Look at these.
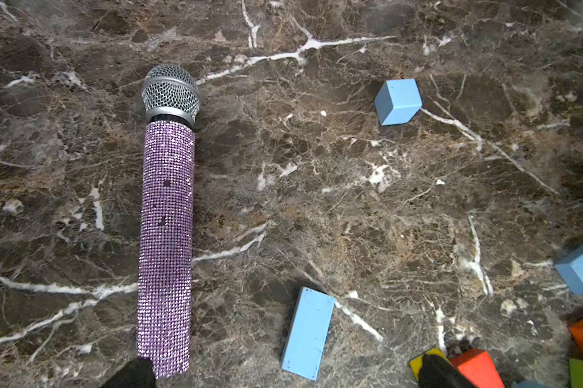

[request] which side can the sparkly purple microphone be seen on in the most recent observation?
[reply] left
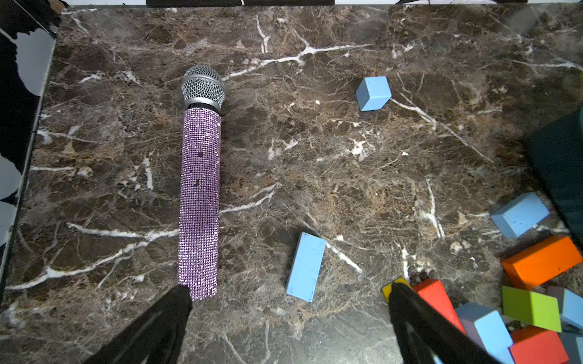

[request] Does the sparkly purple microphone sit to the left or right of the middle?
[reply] left
